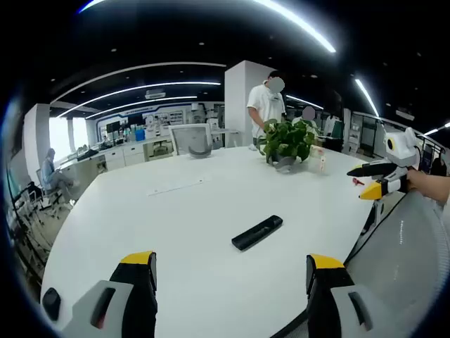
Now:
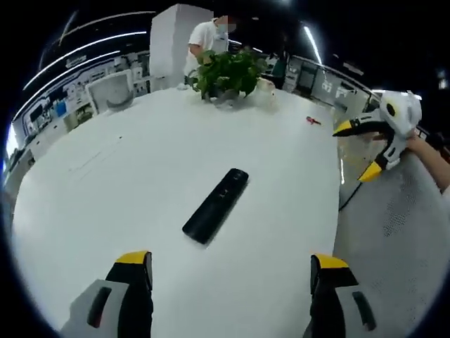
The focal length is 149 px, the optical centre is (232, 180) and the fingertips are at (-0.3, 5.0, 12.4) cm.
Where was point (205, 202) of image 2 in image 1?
[248, 230]
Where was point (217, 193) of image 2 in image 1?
[258, 227]
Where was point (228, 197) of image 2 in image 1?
[264, 231]
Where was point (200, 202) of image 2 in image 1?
[246, 231]
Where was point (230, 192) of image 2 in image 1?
[266, 228]
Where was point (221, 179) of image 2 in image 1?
[263, 220]
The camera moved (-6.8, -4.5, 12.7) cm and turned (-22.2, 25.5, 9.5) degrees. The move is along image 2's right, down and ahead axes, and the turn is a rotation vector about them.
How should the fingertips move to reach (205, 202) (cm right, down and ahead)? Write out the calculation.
Same point in image 1: (248, 230)
Lens distortion: too large to triangulate
Estimated depth ≈ 21.8 cm
Right of the camera ≈ -4.1 cm
Down from the camera ≈ 3.3 cm
Offset = (right, down, depth) - fingertips = (-4.1, 3.3, 21.8) - (-0.3, 5.0, 12.4) = (-3.8, -1.7, 9.4) cm
If I closed now, would that point be between the fingertips? no
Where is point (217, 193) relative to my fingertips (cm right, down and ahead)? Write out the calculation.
Same point in image 1: (258, 227)
Lens distortion: too large to triangulate
Estimated depth ≈ 22.9 cm
Right of the camera = (x - centre x) * depth / focal length = (217 - 232) * 22.9 / 149 = -2.3 cm
Down from the camera = (y - centre y) * depth / focal length = (193 - 180) * 22.9 / 149 = 2.0 cm
Offset = (right, down, depth) - fingertips = (-2.3, 2.0, 22.9) - (-0.3, 5.0, 12.4) = (-2.0, -3.0, 10.5) cm
If I closed now, would that point be between the fingertips? no
